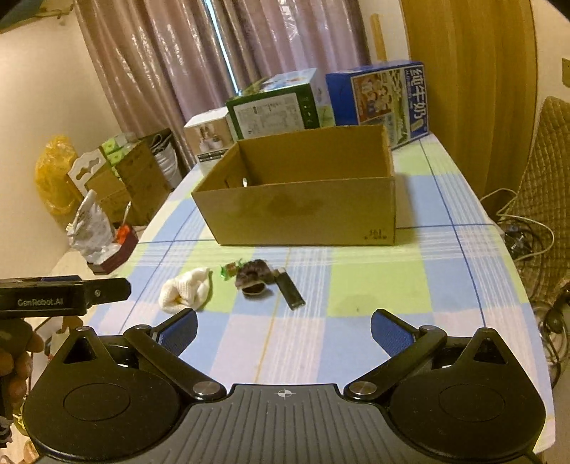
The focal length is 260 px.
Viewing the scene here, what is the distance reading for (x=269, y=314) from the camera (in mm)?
384

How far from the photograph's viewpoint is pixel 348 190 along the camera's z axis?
0.36 meters

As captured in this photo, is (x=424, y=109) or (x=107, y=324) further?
(x=424, y=109)

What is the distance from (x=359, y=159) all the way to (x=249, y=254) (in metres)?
0.31

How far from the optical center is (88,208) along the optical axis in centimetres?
104.4

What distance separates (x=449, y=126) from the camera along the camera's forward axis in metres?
0.67

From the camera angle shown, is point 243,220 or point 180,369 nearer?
point 180,369

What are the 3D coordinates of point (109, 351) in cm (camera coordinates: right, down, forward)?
(-5.8, 3.4, 7.0)

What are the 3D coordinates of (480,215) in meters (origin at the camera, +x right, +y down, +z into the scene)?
(0.372, -0.060, 0.407)

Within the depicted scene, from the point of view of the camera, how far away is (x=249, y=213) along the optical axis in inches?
17.55

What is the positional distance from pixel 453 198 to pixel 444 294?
241 mm

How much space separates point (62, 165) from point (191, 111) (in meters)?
0.93

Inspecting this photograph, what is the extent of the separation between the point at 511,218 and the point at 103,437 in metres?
1.12

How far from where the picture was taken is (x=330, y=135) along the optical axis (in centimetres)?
51.6

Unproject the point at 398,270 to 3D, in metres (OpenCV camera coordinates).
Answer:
(0.173, 0.036, 0.380)

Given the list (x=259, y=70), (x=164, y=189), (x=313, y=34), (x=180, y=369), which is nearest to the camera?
(x=180, y=369)

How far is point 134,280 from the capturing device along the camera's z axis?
0.52 m

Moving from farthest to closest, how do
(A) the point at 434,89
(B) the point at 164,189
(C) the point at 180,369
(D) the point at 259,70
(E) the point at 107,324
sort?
(B) the point at 164,189 → (D) the point at 259,70 → (A) the point at 434,89 → (E) the point at 107,324 → (C) the point at 180,369

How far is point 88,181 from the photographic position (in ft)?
3.65

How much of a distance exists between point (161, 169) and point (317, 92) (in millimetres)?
1317

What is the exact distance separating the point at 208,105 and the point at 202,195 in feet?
4.73

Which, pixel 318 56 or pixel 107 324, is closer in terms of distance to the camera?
pixel 107 324

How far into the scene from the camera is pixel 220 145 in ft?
2.19
